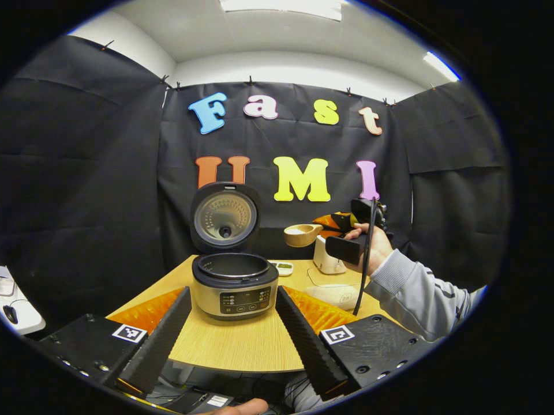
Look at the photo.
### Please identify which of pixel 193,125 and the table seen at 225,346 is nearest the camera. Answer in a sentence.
In this photo, of pixel 193,125 and the table seen at 225,346, the one closer to the camera is the table seen at 225,346.

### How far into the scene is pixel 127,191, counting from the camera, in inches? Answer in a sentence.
Looking through the camera, pixel 127,191 is about 28.1 in away.

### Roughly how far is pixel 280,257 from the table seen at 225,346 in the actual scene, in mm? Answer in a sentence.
The direct distance between pixel 280,257 and the table seen at 225,346 works out to 752 mm.

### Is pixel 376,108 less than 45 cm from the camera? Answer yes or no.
no

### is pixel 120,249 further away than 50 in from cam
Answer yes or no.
no

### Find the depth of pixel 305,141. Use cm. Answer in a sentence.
From where the picture was taken, pixel 305,141 is about 105.7 cm away.

